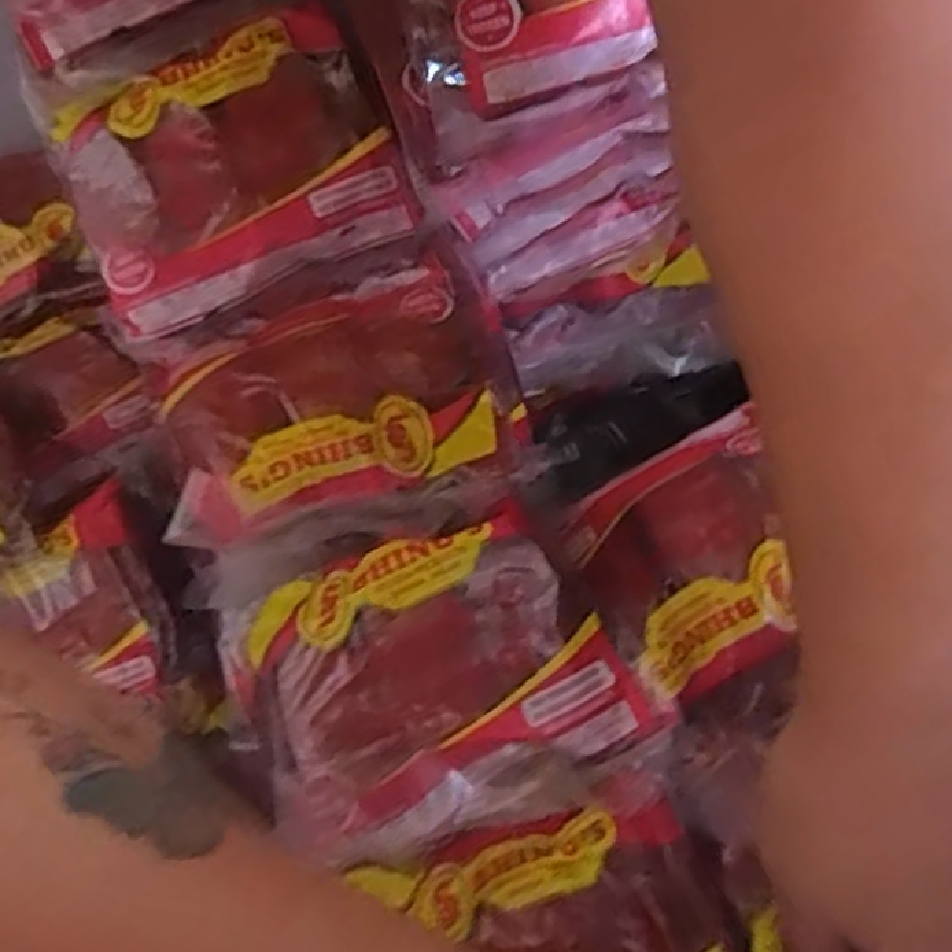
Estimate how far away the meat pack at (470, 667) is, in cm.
34.5
